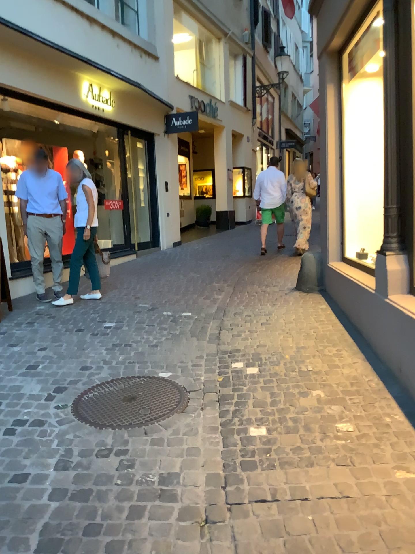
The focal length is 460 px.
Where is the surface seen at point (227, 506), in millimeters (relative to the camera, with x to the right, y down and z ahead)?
(86, 997, 1946)

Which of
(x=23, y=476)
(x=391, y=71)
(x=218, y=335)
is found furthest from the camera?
(x=218, y=335)

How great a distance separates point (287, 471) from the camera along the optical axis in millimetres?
2150

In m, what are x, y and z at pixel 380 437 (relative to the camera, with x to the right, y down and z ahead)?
(0.90, 0.86, 2.37)

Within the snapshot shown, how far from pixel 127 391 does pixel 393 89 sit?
8.87 ft

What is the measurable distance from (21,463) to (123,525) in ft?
2.40

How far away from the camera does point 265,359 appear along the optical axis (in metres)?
3.52

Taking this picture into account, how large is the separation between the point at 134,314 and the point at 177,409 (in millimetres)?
2057

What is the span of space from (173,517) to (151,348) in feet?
6.60

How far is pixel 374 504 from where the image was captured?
190cm

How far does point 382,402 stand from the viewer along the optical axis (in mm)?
2736

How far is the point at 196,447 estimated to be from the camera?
239 centimetres

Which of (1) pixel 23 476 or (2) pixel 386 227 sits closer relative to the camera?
(1) pixel 23 476

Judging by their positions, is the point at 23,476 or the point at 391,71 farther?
the point at 391,71

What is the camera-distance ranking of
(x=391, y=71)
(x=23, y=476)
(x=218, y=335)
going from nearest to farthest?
(x=23, y=476), (x=391, y=71), (x=218, y=335)

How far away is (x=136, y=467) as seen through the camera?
2.23 m

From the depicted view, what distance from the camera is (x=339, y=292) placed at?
14.8 feet

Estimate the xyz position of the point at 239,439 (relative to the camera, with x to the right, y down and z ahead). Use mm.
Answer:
(178, 898, 2451)

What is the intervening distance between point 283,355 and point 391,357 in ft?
2.68

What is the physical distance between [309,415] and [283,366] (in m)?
0.74

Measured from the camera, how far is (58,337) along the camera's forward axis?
406cm

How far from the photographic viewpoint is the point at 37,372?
3.36 meters
